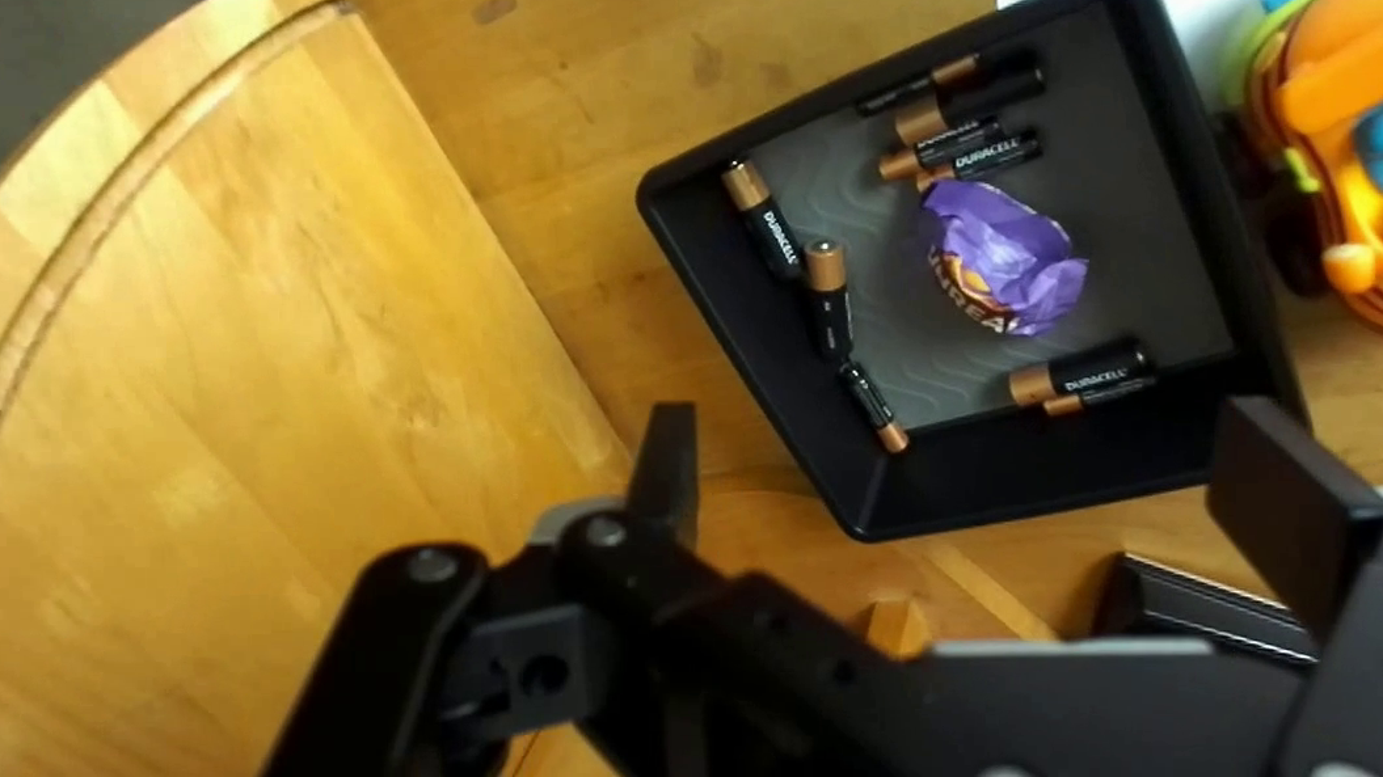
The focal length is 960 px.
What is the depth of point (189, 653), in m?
0.274
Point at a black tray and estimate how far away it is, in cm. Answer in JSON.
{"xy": [999, 464], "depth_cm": 36.5}
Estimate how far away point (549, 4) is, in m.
0.345
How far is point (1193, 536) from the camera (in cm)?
39.1
